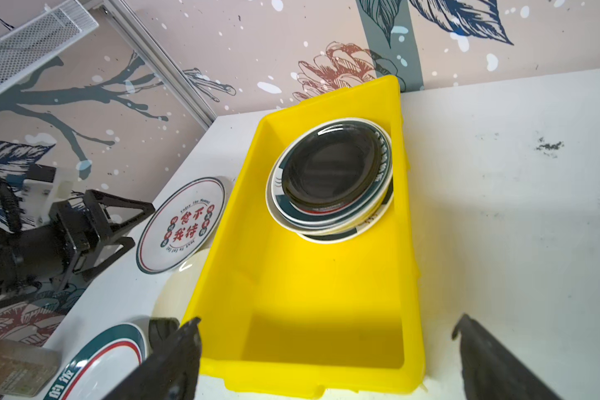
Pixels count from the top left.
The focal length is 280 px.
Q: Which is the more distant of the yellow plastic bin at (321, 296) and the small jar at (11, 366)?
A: small jar
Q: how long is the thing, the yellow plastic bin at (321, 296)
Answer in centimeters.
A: 38.3
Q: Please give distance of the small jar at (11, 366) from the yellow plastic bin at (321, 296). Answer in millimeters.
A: 489
